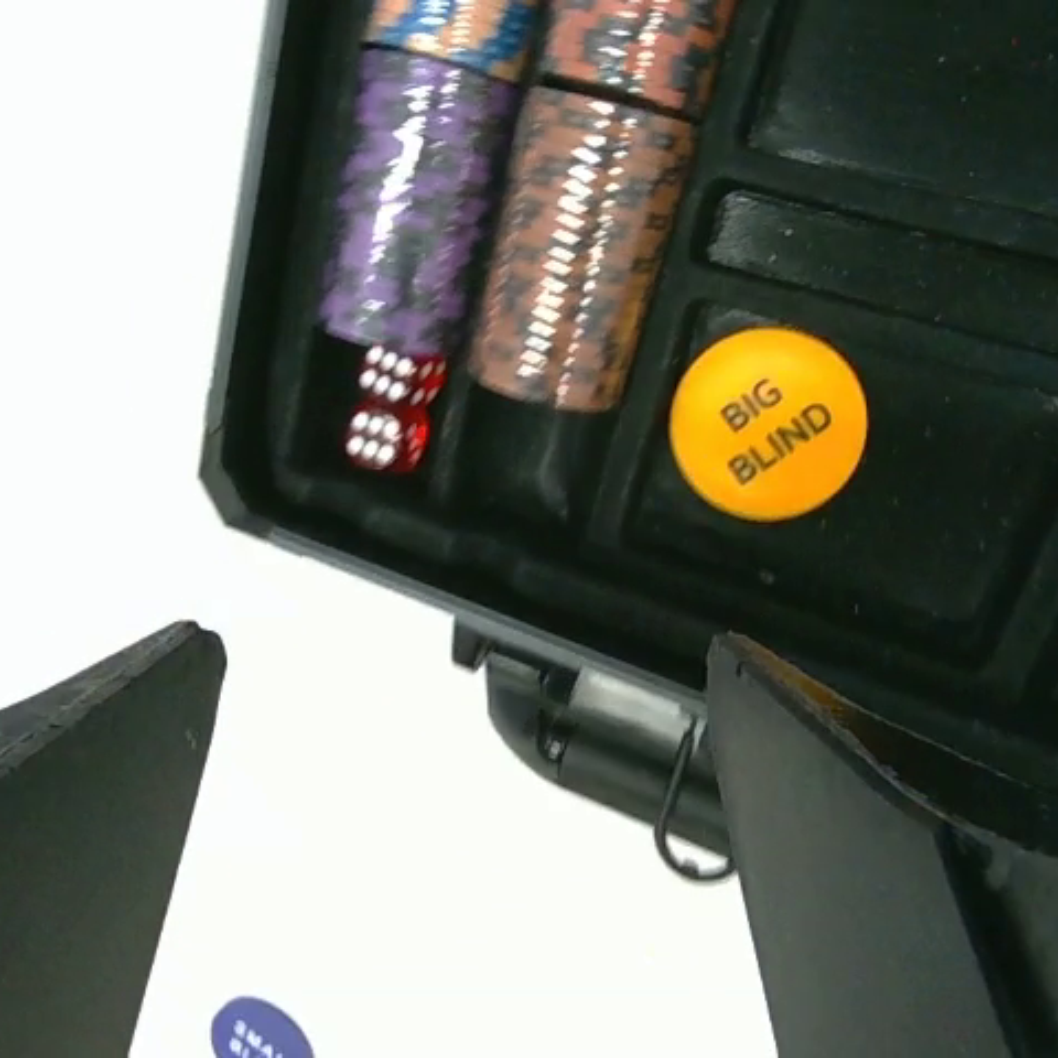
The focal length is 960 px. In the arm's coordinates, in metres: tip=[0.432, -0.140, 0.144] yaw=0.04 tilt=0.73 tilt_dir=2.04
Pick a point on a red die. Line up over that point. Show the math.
Red die: at (389, 430)
Spot straight below the gripper: (622, 516)
Offset right in the picture ≈ -0.065 m
Offset up in the picture ≈ 0.019 m
Picture right, in the arm's axes = (cos(yaw), sin(yaw)) = (cos(0.04), sin(0.04)) = (0.999, 0.040)
Picture up, in the arm's axes = (-sin(yaw), cos(yaw)) = (-0.040, 0.999)
Move = offset right · picture right + offset up · picture up = -0.065 · (0.999, 0.040) + 0.019 · (-0.040, 0.999) = (-0.066, 0.016) m
Goal = tip + move = (0.432, -0.140) + (-0.066, 0.016) = (0.366, -0.124) m
Length of the move = √((-0.066)² + 0.016²) = 0.068 m
Lined up to begin with (within 0.02 m)? 0.068 ≥ 0.02, so no
